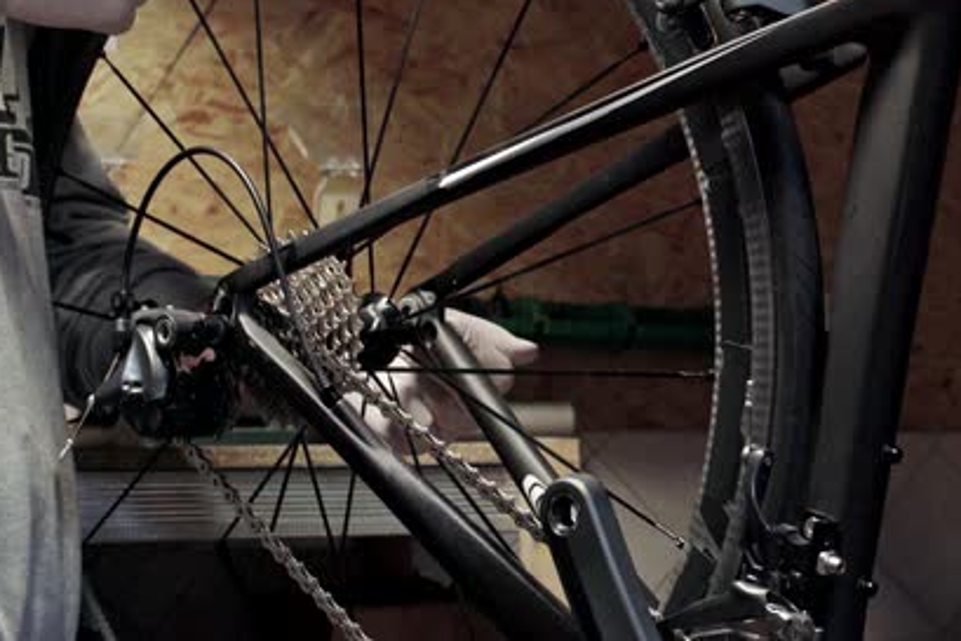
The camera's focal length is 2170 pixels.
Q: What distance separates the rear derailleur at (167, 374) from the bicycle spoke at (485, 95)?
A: 0.32 m.
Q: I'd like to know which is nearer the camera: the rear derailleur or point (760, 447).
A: Point (760, 447).
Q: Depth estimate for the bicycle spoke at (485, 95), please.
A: 1.62 m.
